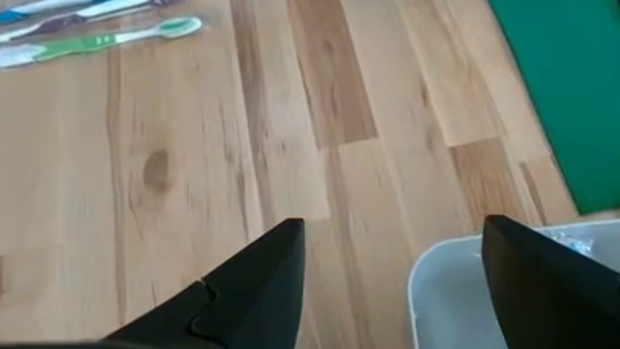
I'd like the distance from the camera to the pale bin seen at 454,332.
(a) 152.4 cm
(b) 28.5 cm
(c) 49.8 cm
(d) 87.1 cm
(b) 28.5 cm
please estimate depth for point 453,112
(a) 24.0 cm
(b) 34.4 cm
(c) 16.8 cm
(b) 34.4 cm
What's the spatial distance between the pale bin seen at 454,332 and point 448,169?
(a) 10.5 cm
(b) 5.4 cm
(a) 10.5 cm
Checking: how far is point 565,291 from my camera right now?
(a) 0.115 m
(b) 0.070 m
(b) 0.070 m
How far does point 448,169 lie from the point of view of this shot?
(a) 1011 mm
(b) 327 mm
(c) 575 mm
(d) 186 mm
(b) 327 mm
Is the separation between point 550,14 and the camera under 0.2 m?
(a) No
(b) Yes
(a) No
